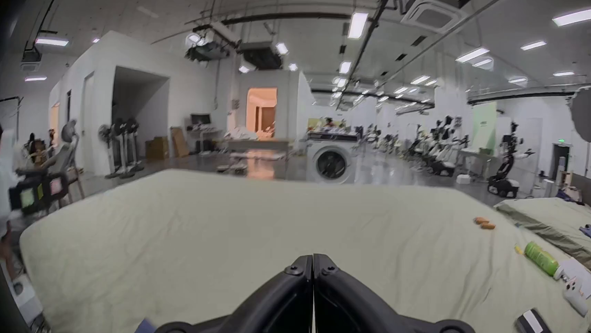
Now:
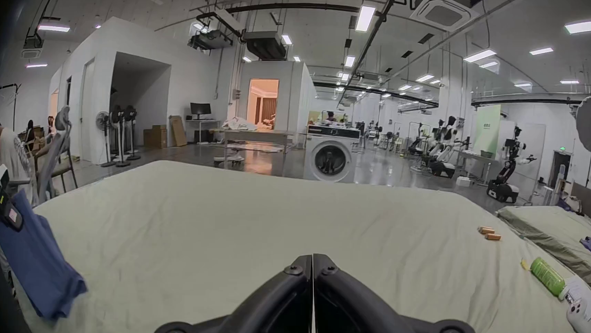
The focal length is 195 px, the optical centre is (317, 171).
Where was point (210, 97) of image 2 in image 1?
[210, 107]
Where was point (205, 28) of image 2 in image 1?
[202, 40]
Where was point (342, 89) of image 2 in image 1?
[339, 95]
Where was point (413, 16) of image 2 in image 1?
[404, 20]
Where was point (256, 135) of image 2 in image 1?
[257, 143]
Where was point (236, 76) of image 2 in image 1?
[234, 86]
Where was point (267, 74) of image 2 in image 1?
[265, 83]
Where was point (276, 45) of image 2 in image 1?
[272, 55]
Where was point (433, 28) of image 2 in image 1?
[425, 30]
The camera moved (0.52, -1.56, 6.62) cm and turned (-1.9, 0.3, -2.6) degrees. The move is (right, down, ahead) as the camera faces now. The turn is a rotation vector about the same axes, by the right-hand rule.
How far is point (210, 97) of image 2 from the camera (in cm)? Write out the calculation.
Same point in image 1: (210, 107)
Lens distortion: too large to triangulate
Depth ~ 594.5 cm
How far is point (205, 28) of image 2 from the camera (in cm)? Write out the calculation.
Same point in image 1: (202, 40)
Lens distortion: too large to triangulate
Depth ~ 429.4 cm
